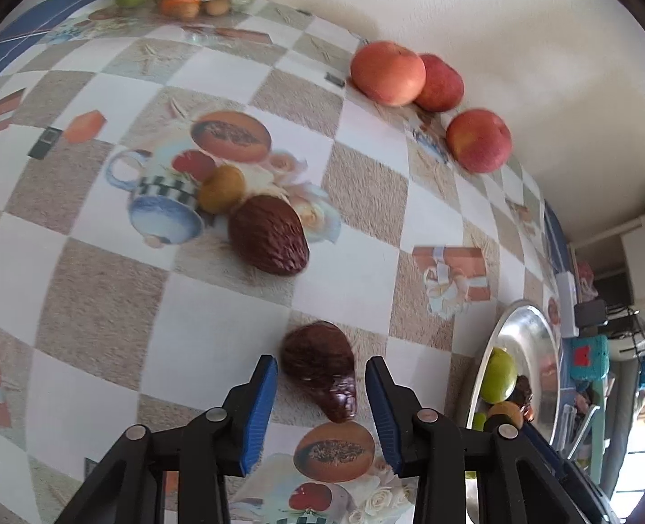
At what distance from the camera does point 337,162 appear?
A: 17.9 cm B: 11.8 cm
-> A
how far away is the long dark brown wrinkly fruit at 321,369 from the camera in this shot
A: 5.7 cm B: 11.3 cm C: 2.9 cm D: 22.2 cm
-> B
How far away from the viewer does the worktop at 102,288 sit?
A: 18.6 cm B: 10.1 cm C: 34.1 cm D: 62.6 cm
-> B
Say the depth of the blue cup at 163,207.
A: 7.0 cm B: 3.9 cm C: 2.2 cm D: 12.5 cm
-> D
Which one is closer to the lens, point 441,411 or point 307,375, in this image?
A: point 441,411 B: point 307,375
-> B
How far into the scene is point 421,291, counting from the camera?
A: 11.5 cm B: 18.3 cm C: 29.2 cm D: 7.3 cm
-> B
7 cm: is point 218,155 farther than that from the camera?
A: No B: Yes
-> B
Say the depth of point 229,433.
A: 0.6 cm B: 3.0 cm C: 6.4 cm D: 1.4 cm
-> C
